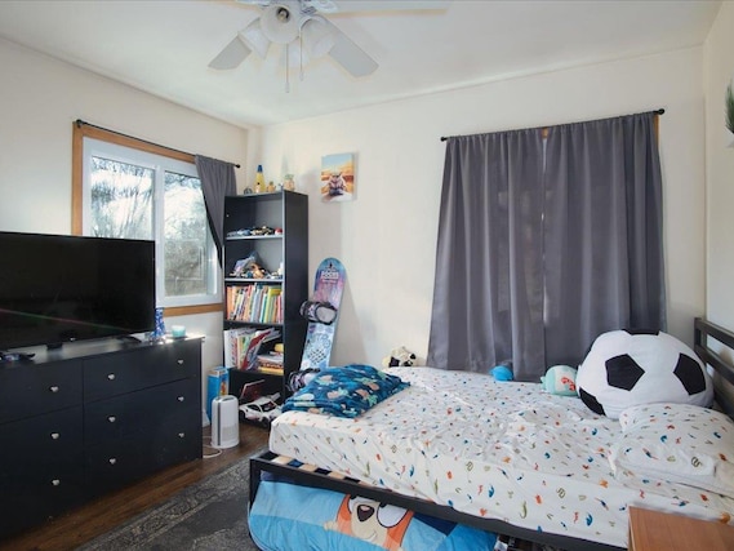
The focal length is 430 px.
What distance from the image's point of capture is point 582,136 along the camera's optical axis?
8.83ft

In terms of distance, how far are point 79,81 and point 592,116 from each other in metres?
3.31

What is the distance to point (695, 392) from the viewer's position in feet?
6.13

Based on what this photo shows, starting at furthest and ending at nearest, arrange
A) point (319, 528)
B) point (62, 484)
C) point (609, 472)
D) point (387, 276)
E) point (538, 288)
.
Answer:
point (387, 276), point (538, 288), point (62, 484), point (319, 528), point (609, 472)

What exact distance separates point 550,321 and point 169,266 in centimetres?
283

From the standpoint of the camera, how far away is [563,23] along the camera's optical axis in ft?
7.45

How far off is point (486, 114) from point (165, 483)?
3.17 meters

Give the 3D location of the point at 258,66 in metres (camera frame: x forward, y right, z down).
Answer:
(2.79, -0.70, -1.36)

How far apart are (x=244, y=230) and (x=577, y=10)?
2.81m

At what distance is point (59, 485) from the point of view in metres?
2.18

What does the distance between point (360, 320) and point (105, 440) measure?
6.19 ft

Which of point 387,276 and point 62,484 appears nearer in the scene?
point 62,484

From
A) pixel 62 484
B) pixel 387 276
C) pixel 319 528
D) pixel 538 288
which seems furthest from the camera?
pixel 387 276

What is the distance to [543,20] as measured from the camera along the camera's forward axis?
7.32 feet

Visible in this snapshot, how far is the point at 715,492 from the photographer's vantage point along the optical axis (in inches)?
53.2

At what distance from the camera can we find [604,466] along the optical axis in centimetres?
155

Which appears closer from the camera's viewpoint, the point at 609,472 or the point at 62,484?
the point at 609,472

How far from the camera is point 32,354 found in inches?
89.6

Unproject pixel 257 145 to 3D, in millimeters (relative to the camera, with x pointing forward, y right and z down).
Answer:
(4011, -1020, -1215)

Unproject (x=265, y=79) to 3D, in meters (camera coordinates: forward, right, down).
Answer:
(2.97, -0.70, -1.35)

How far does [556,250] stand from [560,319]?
43 centimetres

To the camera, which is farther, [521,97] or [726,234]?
[521,97]

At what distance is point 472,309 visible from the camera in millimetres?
2978
